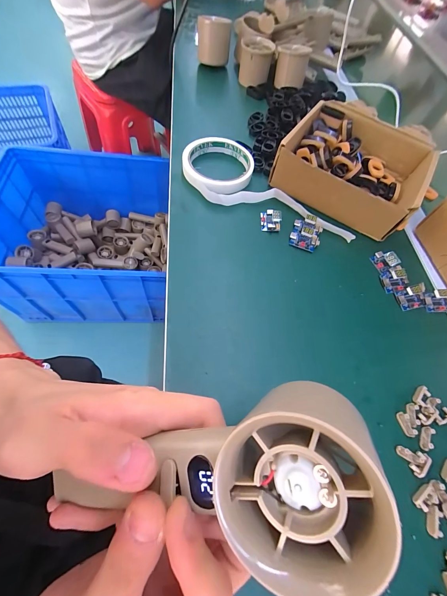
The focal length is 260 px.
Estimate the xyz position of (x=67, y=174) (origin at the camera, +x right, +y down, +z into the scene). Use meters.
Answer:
(-0.535, -0.427, 0.903)

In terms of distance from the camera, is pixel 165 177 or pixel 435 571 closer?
pixel 435 571

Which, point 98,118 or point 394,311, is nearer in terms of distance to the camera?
point 394,311

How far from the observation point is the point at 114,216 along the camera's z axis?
1020mm

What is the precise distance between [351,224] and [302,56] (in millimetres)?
309

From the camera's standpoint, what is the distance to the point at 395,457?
21.3 cm

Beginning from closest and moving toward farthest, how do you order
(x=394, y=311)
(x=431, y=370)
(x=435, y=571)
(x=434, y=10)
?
1. (x=435, y=571)
2. (x=431, y=370)
3. (x=394, y=311)
4. (x=434, y=10)

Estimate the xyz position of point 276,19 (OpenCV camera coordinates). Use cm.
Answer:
(8.9, -46.5, 43.4)

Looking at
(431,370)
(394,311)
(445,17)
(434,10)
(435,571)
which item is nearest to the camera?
(435,571)

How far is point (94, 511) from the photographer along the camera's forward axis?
13.8 centimetres

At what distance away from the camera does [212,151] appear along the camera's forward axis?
364mm

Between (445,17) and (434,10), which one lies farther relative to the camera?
(445,17)

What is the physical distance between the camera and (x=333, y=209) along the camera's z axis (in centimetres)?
31.7

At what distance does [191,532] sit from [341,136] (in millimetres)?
444

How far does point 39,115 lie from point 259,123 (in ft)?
3.724

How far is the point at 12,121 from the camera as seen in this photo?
1051 millimetres

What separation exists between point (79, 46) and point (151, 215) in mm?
508

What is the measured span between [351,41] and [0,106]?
48.57 inches

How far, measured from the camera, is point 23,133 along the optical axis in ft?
3.588

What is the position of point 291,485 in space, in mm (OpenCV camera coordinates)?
(25, 68, 96)

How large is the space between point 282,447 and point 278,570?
39mm

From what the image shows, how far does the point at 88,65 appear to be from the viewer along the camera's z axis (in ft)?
2.517

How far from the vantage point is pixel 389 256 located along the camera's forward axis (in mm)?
296
